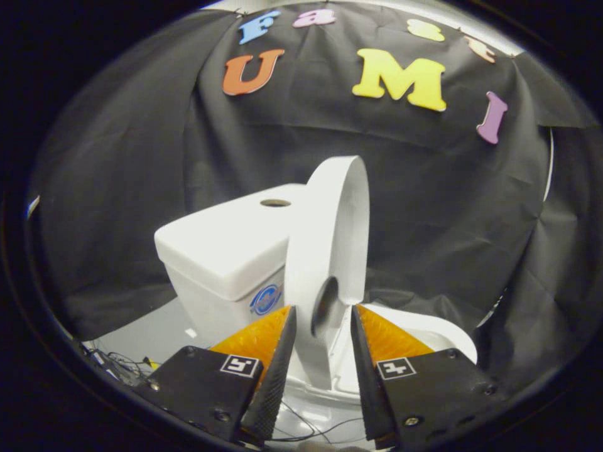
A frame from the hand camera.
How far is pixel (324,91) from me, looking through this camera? 0.662 m
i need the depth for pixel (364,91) 0.604 m
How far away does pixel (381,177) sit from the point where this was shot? 0.772 m
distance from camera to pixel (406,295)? 0.952 m
